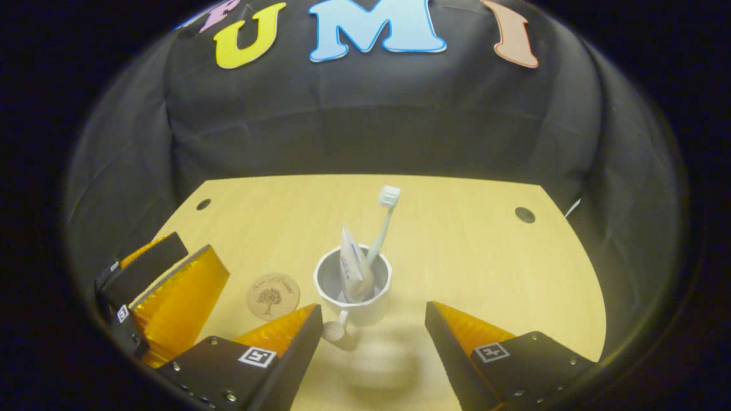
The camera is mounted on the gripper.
How far is the round cork coaster at (272,295) away from the surface at (445,189), in m? Digits only. -> 0.424
How far is the wooden desktop at (462,238) away from the surface at (466,292), in m? Digits only. -> 0.115
How far is the surface at (315,359) away from the surface at (399,125), in m? Digits only. -> 0.567
